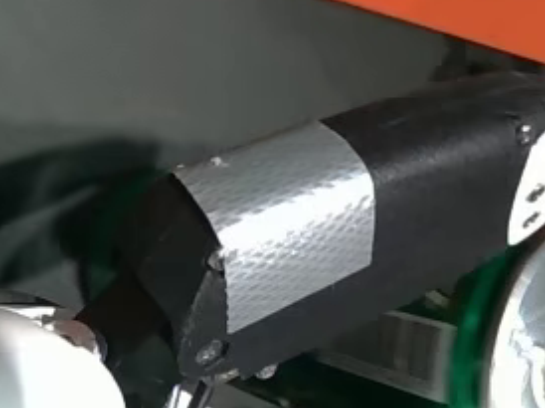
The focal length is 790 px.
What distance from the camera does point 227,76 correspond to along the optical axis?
0.244 meters

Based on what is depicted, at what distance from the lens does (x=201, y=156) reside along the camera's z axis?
0.242 metres

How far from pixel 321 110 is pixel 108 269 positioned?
0.095 m

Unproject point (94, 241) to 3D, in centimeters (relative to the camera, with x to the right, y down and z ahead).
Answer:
(-4.9, 1.0, 22.0)

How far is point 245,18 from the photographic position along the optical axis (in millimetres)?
245

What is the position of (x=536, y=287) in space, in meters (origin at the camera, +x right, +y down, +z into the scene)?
(0.045, 0.014, 0.131)

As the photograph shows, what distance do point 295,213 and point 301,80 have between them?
174 mm

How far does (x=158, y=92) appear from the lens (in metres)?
0.228

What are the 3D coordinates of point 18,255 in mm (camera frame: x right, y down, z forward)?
(-65, 13, 206)

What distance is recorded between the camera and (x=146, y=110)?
226 millimetres

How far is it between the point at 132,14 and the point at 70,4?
1.8 cm

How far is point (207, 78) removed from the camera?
239 mm

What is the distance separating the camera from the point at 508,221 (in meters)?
0.119

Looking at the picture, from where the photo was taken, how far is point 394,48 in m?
0.294

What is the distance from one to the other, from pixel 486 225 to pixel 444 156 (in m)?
0.017

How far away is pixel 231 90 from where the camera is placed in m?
0.245
